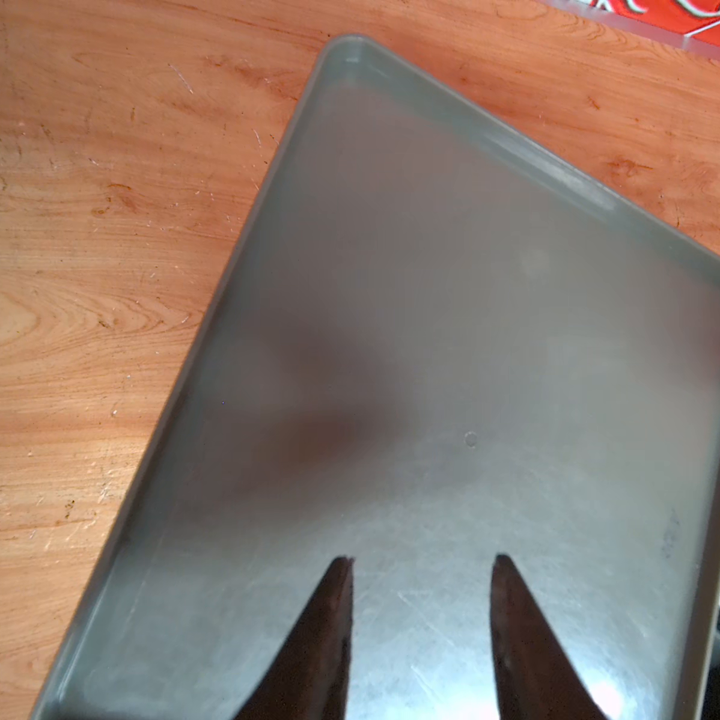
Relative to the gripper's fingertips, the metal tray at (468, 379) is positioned 17 mm to the right, 18 mm up and 56 mm forward.
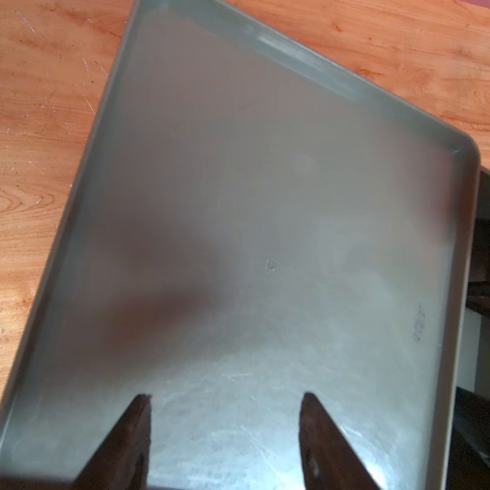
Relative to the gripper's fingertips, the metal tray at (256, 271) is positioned 16 mm to the right, 13 mm up and 57 mm forward.
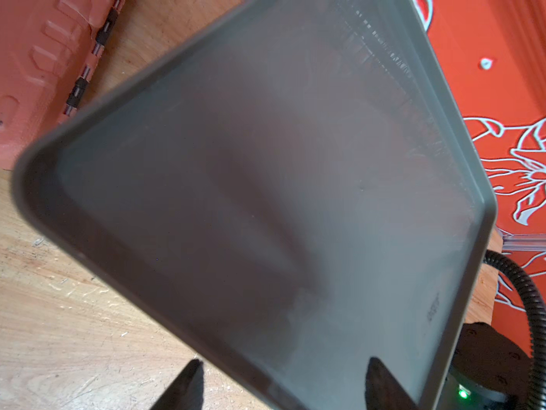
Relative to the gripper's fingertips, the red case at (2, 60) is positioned 185 mm to the left, 102 mm up and 136 mm forward.
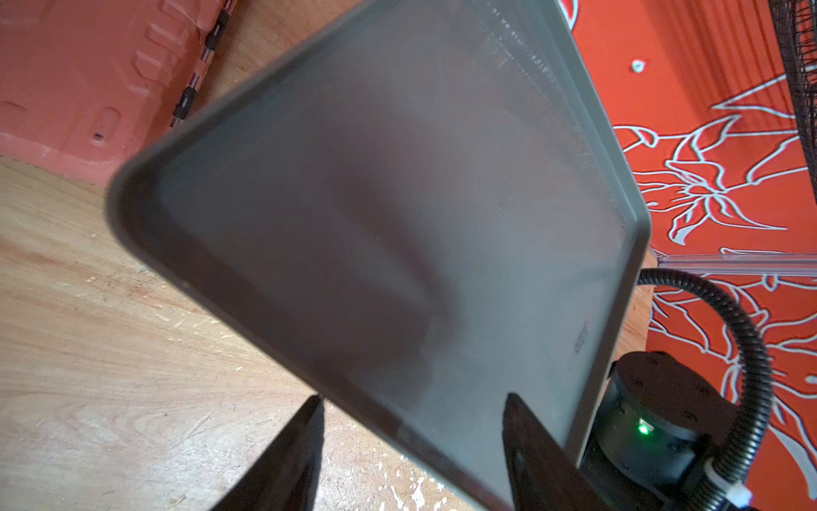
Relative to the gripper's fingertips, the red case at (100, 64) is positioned 186 mm to the left, 102 mm up and 136 mm forward.
